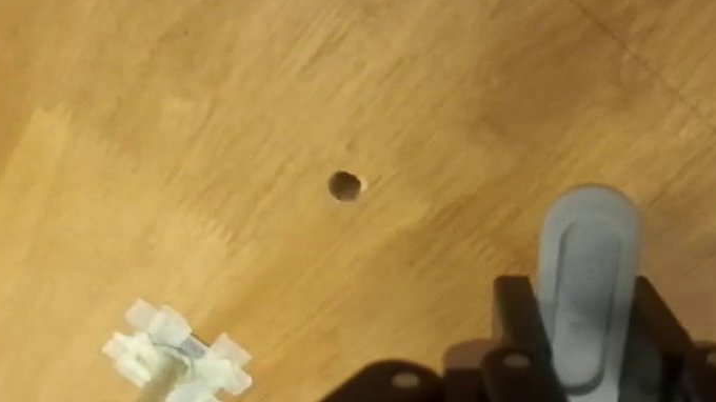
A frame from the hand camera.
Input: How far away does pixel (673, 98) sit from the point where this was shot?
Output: That's 7.2 inches.
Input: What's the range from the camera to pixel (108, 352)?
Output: Pixel (108, 352) sits about 11.1 inches away.
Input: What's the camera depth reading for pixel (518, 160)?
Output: It's about 8.0 inches away.
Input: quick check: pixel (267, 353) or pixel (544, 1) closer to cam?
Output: Pixel (544, 1) is closest.
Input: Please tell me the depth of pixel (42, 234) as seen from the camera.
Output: Around 10.4 inches.
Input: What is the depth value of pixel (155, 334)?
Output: Depth: 10.7 inches.
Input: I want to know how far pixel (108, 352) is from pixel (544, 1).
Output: About 7.6 inches, straight-line.
